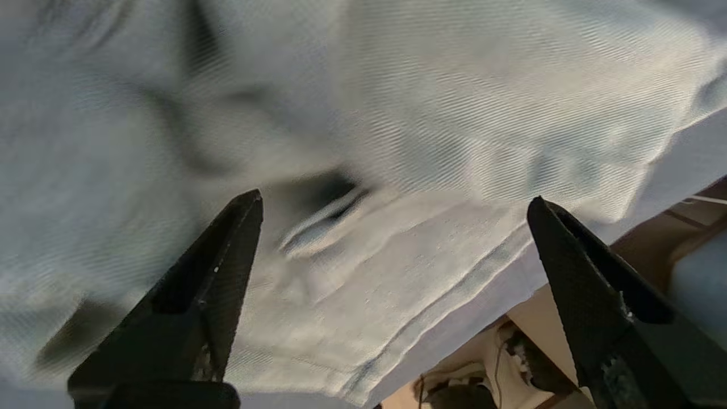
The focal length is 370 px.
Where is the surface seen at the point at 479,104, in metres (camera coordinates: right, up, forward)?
(0.042, 0.037, 0.133)

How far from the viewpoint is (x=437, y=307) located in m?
0.226

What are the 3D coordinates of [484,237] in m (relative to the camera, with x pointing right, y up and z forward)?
(0.069, -0.018, 0.212)

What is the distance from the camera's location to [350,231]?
168 mm

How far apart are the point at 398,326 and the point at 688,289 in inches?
36.10

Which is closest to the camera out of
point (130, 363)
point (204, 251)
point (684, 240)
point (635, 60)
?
point (130, 363)

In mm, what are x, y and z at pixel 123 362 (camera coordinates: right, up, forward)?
(-39, -25, 58)

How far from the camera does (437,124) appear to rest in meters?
0.130

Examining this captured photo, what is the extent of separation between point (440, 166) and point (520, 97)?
41mm

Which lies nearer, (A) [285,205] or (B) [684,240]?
(A) [285,205]

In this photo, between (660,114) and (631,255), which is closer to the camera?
(660,114)

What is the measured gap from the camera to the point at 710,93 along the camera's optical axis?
0.198 m

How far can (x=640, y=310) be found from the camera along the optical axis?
0.074 m

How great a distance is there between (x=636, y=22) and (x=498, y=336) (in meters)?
1.316

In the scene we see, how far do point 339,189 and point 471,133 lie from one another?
5.9cm

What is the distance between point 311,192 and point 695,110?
0.706ft

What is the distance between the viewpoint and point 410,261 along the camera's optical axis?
20.1 centimetres

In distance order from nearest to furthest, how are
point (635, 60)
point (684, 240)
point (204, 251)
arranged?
point (204, 251) → point (635, 60) → point (684, 240)

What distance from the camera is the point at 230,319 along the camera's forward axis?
0.278 feet

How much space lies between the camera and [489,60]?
127 millimetres

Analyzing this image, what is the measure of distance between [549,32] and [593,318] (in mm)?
103

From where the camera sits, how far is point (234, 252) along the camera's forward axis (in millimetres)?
86

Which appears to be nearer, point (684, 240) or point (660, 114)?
point (660, 114)
